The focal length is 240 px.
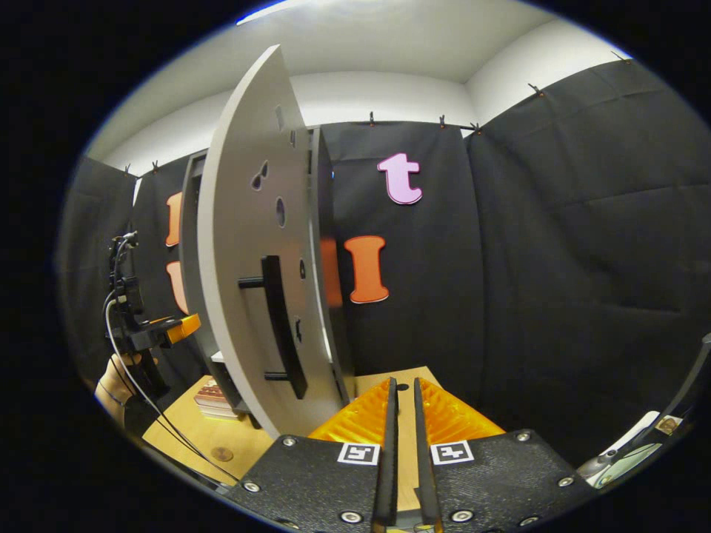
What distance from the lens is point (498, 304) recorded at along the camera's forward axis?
95.6 centimetres

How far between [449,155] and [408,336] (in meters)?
1.070

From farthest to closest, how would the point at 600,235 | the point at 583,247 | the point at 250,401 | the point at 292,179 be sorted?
the point at 583,247
the point at 600,235
the point at 292,179
the point at 250,401

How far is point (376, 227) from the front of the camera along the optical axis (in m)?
1.036

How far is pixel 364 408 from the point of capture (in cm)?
10.7

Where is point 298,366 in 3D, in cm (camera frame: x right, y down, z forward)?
(-5.1, 9.3, 18.0)

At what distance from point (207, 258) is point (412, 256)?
974mm

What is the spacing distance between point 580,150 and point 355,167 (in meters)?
0.953

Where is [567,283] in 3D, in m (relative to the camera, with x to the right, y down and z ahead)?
(0.718, 0.062, 0.573)

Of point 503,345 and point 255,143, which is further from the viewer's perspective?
point 503,345

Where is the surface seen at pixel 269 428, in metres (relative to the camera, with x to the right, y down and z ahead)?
(-0.082, 0.150, 0.146)

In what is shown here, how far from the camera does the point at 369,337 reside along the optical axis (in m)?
1.041

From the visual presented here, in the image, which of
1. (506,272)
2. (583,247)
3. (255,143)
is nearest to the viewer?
(255,143)

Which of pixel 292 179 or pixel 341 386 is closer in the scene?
pixel 292 179

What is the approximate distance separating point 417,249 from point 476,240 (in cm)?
30.5

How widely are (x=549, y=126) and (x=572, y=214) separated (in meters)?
0.419

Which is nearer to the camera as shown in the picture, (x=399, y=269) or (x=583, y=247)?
(x=583, y=247)

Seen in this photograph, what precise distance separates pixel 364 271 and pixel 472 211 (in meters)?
0.620

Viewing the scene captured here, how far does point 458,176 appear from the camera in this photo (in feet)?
3.414

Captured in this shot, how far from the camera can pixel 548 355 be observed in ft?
2.093

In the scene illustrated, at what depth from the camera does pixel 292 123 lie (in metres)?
0.334

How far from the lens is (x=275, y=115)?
9.35 inches

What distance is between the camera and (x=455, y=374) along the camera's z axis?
104.1 cm
